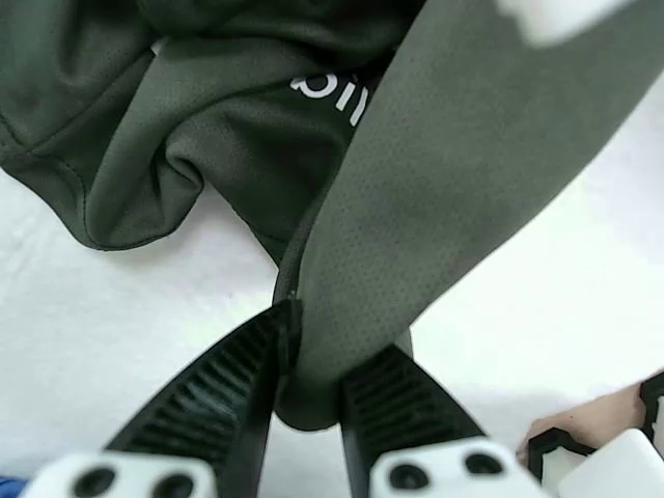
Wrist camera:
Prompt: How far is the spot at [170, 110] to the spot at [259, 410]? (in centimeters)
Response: around 8.7 centimeters

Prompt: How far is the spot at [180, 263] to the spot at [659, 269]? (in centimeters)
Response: around 18.6 centimeters

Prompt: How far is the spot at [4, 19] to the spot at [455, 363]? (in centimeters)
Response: around 20.4 centimeters

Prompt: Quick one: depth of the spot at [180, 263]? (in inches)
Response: around 7.4 inches

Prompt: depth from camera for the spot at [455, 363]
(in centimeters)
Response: around 19.9 centimeters

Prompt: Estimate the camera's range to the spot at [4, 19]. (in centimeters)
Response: around 14.5 centimeters

